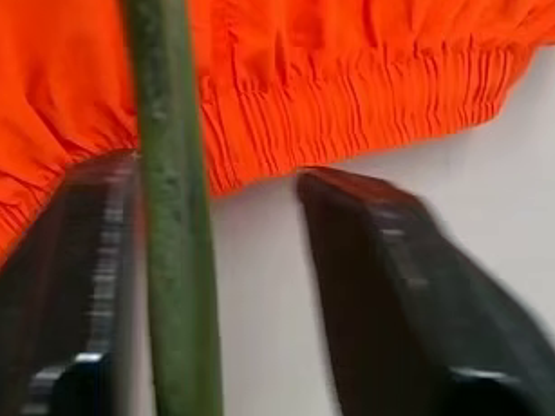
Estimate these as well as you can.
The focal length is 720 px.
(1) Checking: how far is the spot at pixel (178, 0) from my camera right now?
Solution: 7.8 centimetres
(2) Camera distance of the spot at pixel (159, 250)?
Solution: 8.1 centimetres
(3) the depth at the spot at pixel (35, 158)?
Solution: 16.6 centimetres
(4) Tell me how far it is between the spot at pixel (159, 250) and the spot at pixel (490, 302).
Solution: 3.5 centimetres
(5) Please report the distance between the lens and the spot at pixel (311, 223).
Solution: 9.1 centimetres
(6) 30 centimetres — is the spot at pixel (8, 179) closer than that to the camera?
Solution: yes
